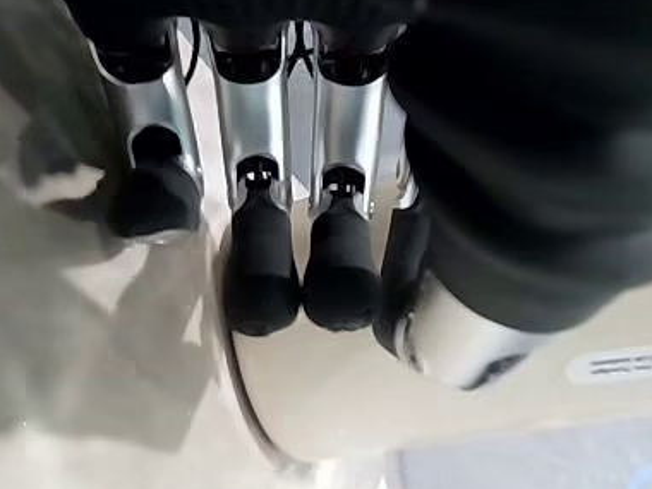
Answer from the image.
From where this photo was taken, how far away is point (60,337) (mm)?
96 mm
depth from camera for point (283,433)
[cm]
17.5 cm
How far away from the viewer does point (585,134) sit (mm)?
54 mm
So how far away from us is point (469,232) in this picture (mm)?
73 mm
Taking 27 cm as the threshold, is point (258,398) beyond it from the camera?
nope
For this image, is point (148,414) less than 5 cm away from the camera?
nope
